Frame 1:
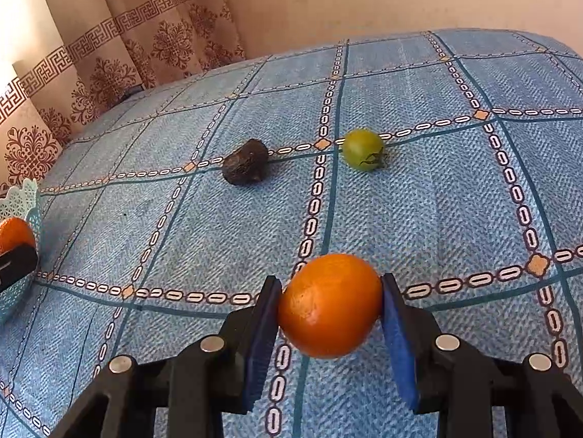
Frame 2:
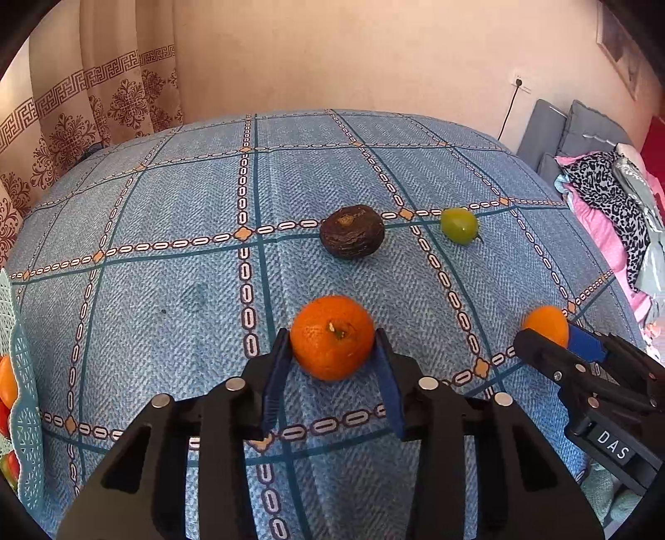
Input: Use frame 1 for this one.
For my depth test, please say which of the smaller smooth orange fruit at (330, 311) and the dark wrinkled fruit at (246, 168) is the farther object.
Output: the dark wrinkled fruit
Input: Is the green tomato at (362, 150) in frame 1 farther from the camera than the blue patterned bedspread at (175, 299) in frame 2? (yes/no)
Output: yes
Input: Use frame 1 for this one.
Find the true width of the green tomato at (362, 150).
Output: roughly 1.1 inches
